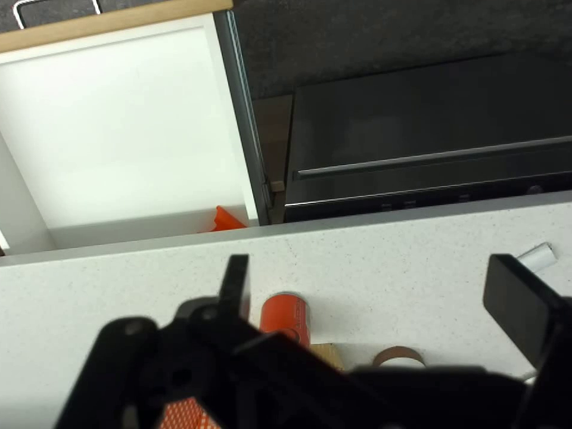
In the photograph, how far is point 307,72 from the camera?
112.9cm

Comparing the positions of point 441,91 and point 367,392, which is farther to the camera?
point 441,91

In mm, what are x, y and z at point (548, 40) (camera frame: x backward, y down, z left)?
(-1058, -418, -628)

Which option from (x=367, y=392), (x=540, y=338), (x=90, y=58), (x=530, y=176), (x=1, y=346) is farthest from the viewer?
(x=1, y=346)

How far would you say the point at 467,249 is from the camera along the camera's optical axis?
530mm

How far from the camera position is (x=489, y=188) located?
548 mm

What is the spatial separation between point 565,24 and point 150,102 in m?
0.99

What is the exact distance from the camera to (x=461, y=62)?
1.00m

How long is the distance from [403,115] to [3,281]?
67.3 cm

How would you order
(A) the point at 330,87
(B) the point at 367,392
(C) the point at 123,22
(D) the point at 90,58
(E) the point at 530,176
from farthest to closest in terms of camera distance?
(A) the point at 330,87 > (D) the point at 90,58 > (E) the point at 530,176 > (C) the point at 123,22 > (B) the point at 367,392

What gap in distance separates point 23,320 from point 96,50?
0.40 m

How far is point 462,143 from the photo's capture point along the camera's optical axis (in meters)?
0.64

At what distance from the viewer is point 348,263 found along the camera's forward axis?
548 mm

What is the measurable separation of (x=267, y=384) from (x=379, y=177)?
1.769ft

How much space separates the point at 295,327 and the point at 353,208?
172mm

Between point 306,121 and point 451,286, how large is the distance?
16.71 inches

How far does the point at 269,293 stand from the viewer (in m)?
0.58

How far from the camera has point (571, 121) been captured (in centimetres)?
64.3

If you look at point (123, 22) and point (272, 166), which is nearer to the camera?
point (123, 22)

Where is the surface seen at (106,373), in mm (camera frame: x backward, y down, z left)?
(-92, 34, 38)

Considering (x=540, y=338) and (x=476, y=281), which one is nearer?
(x=540, y=338)

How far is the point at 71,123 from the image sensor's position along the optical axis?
2.071 feet

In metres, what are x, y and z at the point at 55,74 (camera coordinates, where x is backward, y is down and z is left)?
(-0.599, -0.193, 0.317)
